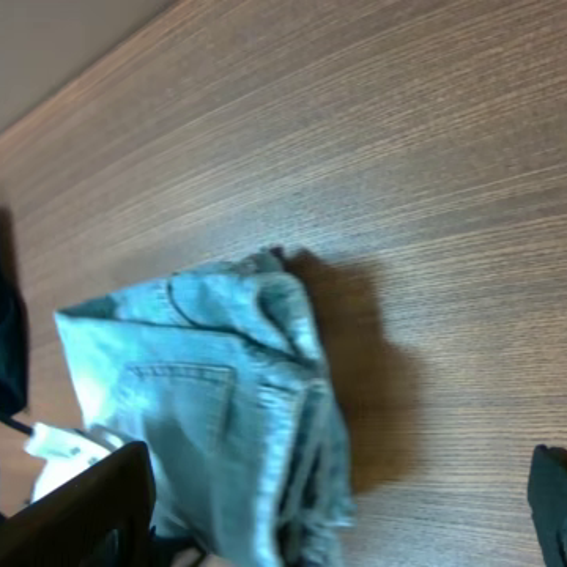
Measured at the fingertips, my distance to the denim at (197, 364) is 23cm.
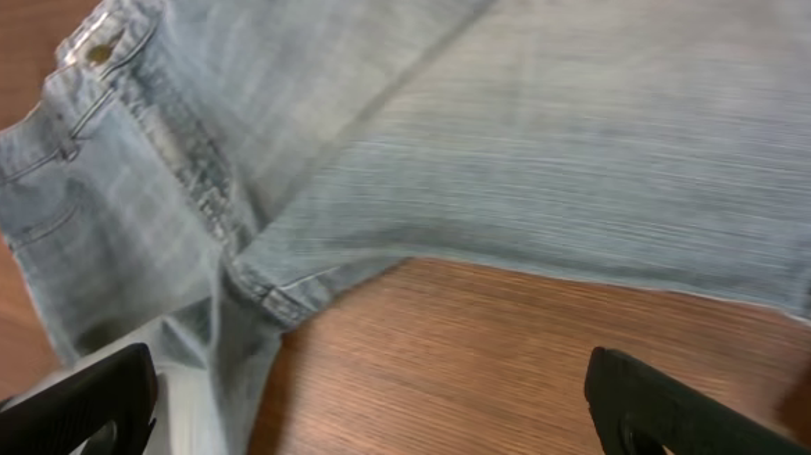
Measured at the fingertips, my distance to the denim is 20cm.
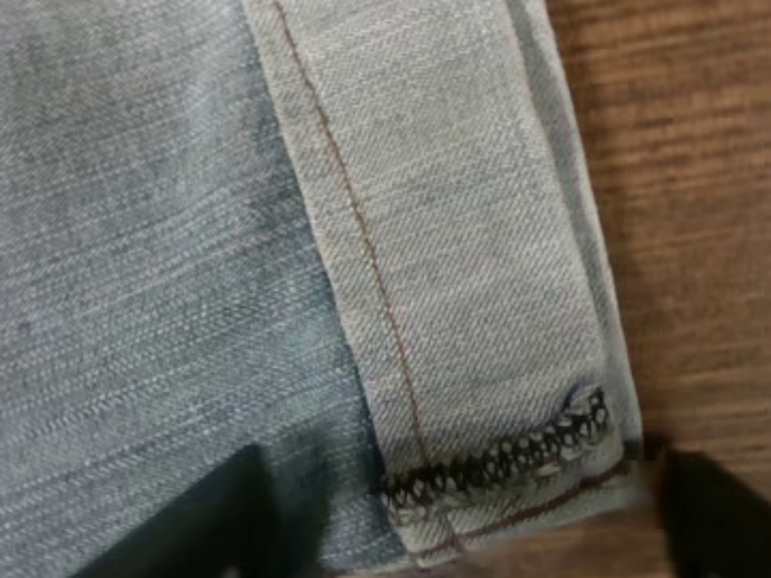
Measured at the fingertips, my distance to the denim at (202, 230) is 5cm.
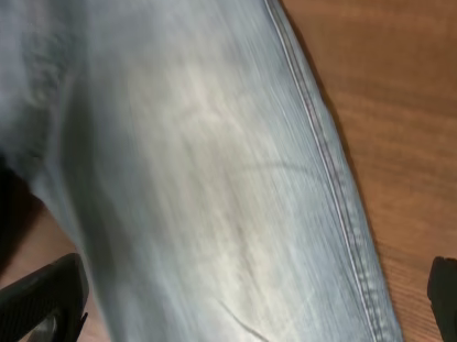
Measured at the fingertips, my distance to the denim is 28cm.
